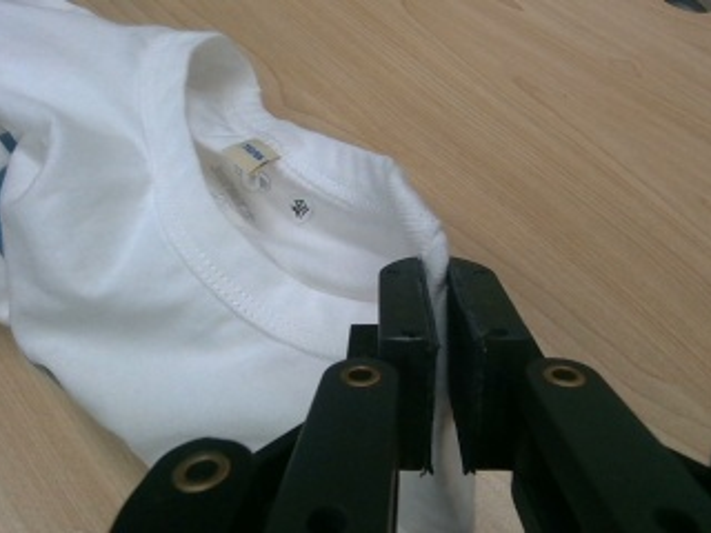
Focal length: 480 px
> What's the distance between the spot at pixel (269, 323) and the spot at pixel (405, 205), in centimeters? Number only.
5
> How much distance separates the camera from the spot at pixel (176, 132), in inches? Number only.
6
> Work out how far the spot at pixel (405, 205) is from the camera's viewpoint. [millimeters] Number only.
128
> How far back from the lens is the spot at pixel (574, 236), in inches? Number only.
9
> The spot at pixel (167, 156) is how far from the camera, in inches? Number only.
6
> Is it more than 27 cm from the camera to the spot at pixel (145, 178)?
no
